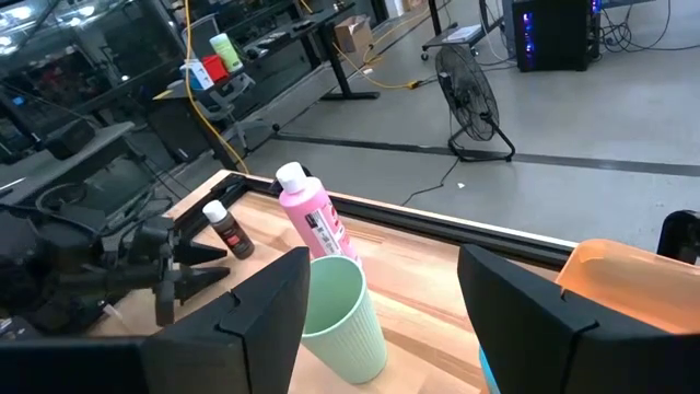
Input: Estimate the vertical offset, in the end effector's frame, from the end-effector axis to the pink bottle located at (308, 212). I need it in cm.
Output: 9.2 centimetres down
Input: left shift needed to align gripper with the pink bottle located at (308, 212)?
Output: yes
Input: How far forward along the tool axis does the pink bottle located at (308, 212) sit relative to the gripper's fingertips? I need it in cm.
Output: 24.9 centimetres
